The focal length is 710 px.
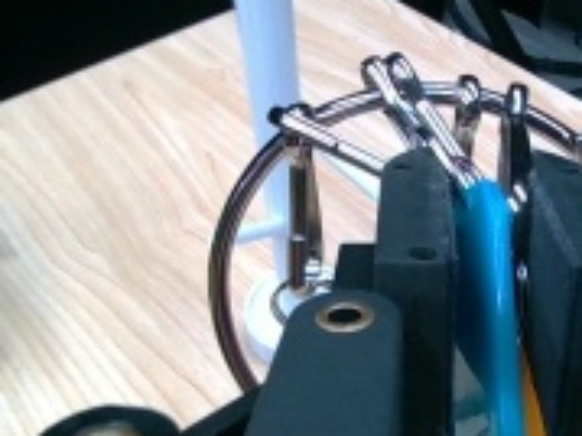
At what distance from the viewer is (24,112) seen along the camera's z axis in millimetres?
541

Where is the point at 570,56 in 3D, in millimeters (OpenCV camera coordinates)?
(676, -392, 1615)

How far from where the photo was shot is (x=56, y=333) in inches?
15.69

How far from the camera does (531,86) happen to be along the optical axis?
50.6 cm

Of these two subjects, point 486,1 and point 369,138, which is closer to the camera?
point 369,138

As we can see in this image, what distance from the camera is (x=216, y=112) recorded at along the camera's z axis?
51.9 cm

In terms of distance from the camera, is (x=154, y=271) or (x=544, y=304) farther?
(x=154, y=271)

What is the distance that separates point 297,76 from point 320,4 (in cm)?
36.8

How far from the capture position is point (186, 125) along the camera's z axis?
0.512 metres

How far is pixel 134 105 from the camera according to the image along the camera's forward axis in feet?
1.753

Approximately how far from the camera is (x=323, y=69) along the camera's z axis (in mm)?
544

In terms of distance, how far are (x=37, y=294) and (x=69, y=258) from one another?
27 millimetres

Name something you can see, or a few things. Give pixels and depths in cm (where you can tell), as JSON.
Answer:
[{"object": "large metal key ring", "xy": [242, 213]}, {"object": "teal plastic tag", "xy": [486, 333], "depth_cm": 8.8}]

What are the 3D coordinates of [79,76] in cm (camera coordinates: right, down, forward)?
(-15.5, -10.8, 56.5)

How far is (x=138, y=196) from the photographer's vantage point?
46.6 centimetres

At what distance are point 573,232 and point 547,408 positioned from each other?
0.021 metres

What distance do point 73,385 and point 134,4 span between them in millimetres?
859

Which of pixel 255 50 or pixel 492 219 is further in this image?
pixel 255 50
